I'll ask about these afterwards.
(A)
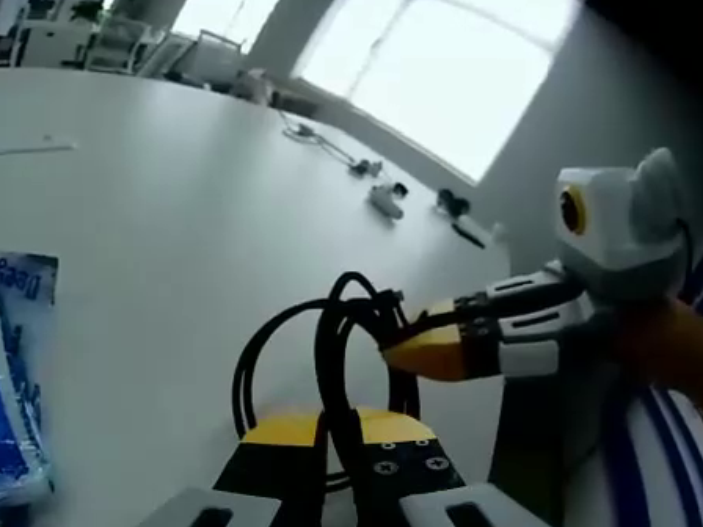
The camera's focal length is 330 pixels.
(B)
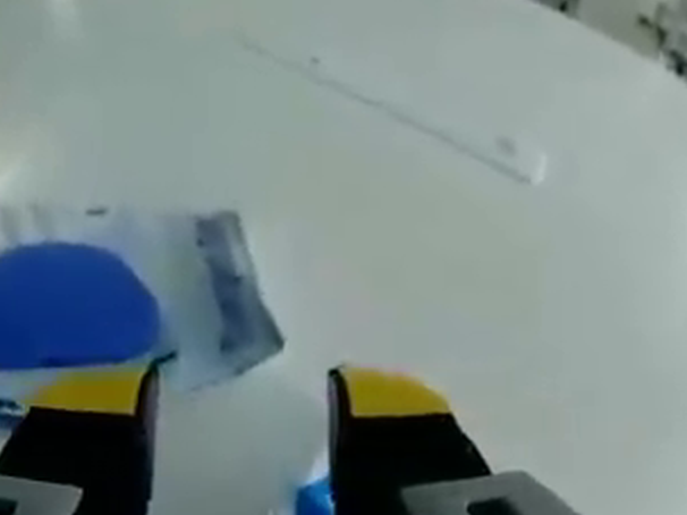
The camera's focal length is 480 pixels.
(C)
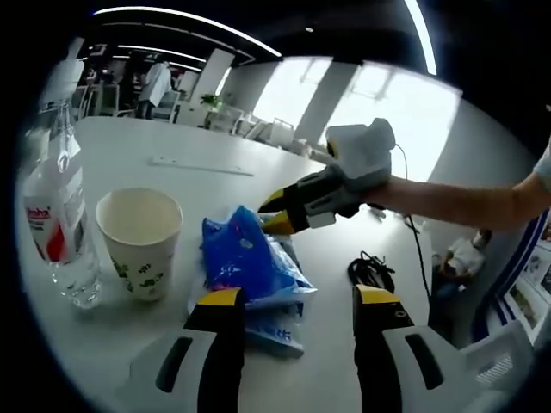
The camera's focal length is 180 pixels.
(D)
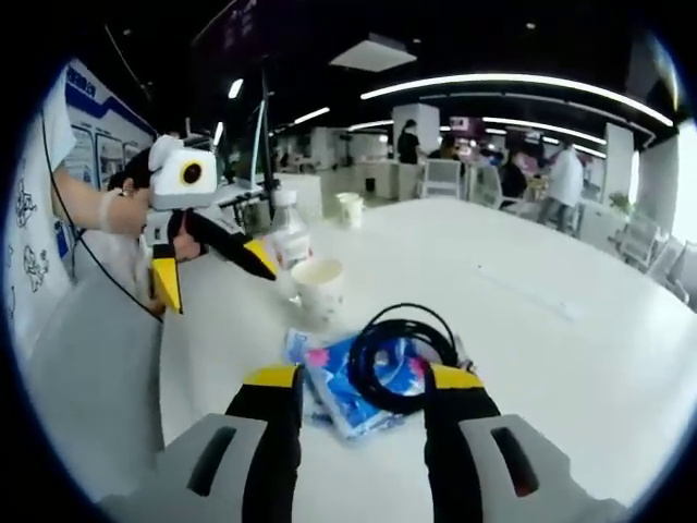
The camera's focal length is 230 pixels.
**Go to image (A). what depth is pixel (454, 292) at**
roughly 22.1 in

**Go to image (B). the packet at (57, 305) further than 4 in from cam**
yes

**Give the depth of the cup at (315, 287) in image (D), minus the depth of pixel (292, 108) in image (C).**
-116.0 in

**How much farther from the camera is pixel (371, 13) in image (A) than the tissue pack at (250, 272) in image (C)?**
74.8 in

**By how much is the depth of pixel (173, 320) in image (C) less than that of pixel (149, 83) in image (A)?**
24.2 in

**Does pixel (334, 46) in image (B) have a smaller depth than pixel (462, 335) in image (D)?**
no

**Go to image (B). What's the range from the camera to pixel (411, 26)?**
roughly 21.5 in

